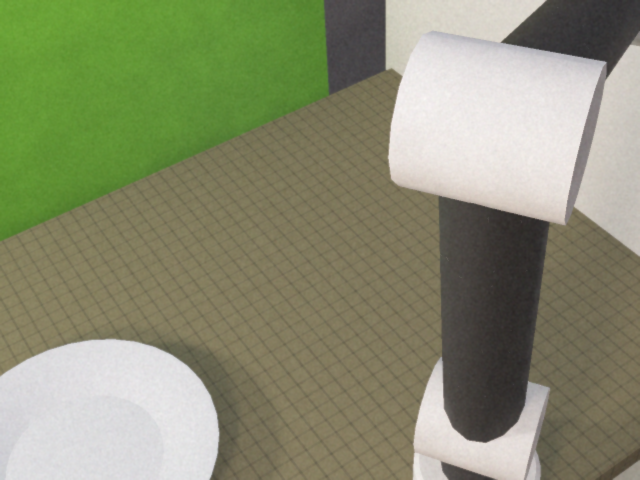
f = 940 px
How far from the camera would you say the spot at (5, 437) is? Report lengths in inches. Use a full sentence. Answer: Along the camera's viewing axis, the spot at (5, 437) is 32.7in out.
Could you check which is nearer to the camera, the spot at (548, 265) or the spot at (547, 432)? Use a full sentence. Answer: Of the two, the spot at (548, 265) and the spot at (547, 432), the one nearest the camera is the spot at (547, 432).
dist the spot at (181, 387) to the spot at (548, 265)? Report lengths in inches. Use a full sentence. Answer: In the real scene, the spot at (181, 387) and the spot at (548, 265) are separated by 15.3in, point to point.
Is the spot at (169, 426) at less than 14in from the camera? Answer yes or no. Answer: no
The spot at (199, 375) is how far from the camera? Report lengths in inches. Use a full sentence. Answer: The range from the camera to the spot at (199, 375) is 34.6in.
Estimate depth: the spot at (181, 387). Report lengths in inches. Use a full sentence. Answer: The distance between the camera and the spot at (181, 387) comes out to 33.4in.
